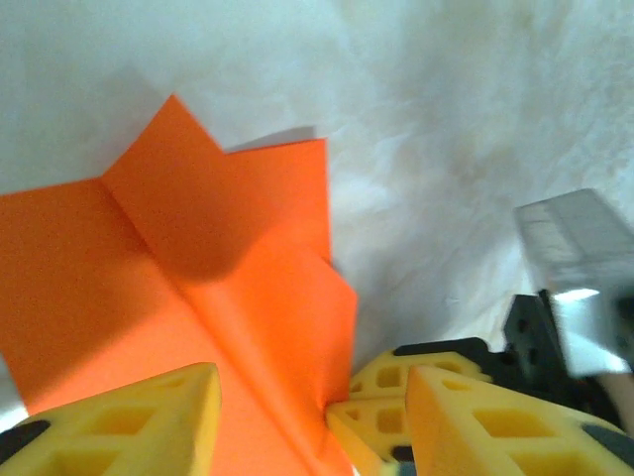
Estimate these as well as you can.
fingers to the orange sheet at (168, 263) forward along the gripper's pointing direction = 2.1 centimetres
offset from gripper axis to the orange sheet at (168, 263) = Left by 3.9 centimetres / up by 2.1 centimetres
